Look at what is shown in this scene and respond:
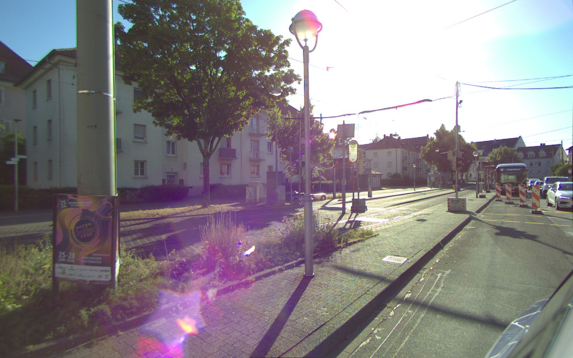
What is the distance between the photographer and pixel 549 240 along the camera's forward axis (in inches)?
285

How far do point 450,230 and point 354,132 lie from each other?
769 centimetres

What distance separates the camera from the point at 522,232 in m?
8.23

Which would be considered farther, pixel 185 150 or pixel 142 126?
pixel 185 150

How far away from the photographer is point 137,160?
24.6 meters

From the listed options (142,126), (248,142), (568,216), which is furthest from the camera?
(248,142)

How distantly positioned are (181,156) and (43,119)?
10.6 m

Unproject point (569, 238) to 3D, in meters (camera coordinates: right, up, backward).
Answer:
(7.24, -1.52, -7.49)

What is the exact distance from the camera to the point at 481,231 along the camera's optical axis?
8.52 metres

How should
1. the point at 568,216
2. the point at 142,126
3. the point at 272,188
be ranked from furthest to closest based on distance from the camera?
the point at 142,126
the point at 272,188
the point at 568,216

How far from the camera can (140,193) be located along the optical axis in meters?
20.4

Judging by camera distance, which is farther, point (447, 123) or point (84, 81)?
point (447, 123)

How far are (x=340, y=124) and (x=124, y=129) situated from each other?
1769 centimetres

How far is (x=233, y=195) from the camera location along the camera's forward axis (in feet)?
90.1

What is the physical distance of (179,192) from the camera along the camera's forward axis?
2274 centimetres

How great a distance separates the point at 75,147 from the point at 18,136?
12.6 meters

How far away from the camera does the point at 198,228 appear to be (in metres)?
9.94

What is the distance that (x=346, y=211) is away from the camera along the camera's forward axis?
15.1 meters

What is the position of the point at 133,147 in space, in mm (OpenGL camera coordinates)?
(-12157, 2222, -24124)

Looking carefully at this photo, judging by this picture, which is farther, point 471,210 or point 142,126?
point 142,126

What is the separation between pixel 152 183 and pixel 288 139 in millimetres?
12210

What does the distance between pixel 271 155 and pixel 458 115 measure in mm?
25585

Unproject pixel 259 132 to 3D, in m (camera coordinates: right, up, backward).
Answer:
(-2.84, 5.10, -36.03)
